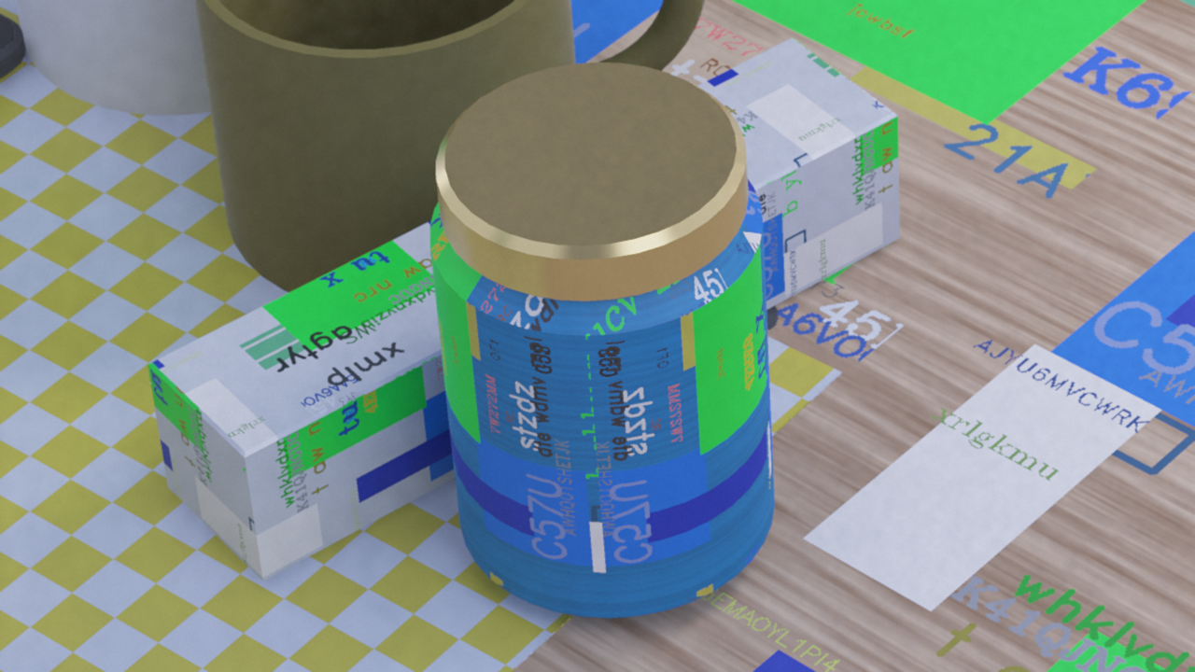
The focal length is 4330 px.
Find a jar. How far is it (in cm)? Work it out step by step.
Position in the image: (604, 339)
Opposite edges: (584, 64), (623, 616)
Apparent size = sqrt((623 - 584)^2 + (616 - 64)^2) = 553 px
Physical size ≈ 12.0 cm
Distance = focal length * physical size / apparent size = 4330 * 12.0 / 553 = 94.0 cm
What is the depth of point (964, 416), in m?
0.990
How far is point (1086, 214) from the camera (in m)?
1.042
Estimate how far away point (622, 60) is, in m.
1.058
